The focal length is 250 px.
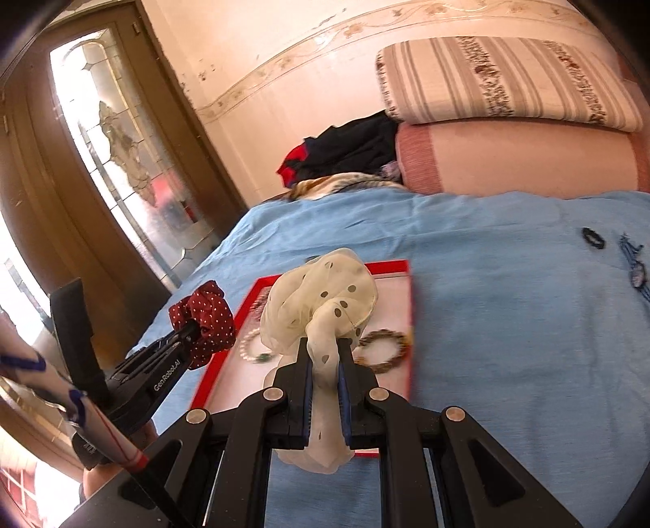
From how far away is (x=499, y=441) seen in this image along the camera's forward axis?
0.468 ft

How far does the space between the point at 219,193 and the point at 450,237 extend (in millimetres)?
1079

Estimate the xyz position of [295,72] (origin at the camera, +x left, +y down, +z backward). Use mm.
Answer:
(95, -796, -706)

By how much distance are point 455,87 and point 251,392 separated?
2.196 feet

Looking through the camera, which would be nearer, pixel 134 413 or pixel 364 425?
pixel 364 425

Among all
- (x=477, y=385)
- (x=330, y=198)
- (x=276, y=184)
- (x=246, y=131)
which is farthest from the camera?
(x=276, y=184)

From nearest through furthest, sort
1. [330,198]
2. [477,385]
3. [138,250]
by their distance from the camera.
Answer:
[477,385]
[330,198]
[138,250]

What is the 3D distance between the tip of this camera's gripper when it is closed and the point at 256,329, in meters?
0.263

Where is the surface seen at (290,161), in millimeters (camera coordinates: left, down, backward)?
(117, -467, -891)

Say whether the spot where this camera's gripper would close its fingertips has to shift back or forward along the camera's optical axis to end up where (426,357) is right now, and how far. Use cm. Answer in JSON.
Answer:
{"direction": "forward", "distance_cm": 11.8}

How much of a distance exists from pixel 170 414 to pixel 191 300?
9.60 inches

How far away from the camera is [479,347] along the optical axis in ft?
0.744

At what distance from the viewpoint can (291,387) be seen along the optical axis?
0.280 ft

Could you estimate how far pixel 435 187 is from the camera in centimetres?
53.4

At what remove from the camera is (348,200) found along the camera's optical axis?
603 mm

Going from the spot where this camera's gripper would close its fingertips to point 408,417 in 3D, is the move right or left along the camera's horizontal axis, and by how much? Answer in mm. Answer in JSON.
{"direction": "right", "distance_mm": 26}

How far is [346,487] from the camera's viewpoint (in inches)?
6.56

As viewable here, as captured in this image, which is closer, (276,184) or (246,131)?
(246,131)

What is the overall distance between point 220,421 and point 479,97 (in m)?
0.613

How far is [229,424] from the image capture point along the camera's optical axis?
67 mm

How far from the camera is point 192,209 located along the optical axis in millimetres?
995

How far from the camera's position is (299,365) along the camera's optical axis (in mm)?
97

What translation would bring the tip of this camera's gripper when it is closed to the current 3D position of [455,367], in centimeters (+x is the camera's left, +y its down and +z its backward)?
(-14.1, 5.5, -9.4)

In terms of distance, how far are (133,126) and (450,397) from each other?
4.253ft

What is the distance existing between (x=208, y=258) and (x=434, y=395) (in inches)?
28.45

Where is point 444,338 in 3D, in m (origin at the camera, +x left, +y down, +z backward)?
(-0.142, 0.066, -0.256)

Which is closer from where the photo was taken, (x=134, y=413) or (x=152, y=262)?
(x=134, y=413)
